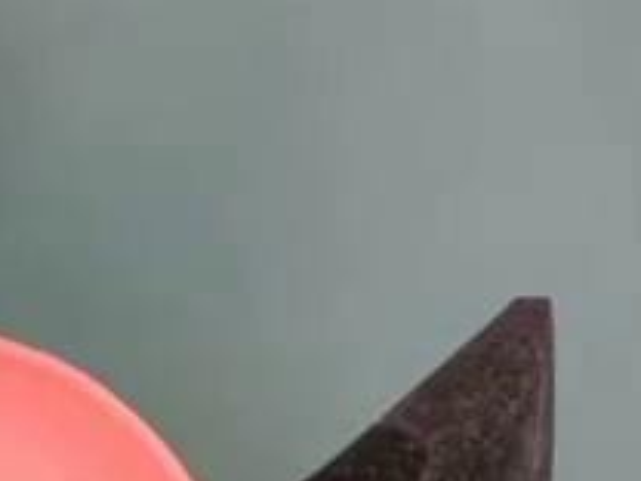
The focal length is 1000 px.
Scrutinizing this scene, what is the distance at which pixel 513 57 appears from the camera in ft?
0.98

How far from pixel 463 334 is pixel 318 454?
4.5 cm

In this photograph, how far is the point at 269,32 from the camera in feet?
1.03

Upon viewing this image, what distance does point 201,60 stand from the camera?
0.31 metres

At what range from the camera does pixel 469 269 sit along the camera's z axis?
0.26 metres

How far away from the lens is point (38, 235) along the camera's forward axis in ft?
0.93

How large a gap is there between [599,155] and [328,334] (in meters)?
0.09

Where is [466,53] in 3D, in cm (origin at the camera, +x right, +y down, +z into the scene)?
(4.5, -5.7, 30.0)

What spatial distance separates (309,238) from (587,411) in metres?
0.09

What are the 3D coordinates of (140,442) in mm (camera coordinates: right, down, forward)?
(-33, 39, 211)

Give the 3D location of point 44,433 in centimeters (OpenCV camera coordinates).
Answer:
(-5.5, 3.9, 22.6)

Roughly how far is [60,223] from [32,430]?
0.237 feet

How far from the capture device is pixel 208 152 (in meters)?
0.29

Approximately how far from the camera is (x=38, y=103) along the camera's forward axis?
0.31 metres

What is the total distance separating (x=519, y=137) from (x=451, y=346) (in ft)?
0.23

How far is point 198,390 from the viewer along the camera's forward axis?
25.1 centimetres

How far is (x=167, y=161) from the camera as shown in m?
0.29

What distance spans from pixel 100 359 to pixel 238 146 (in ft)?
0.23
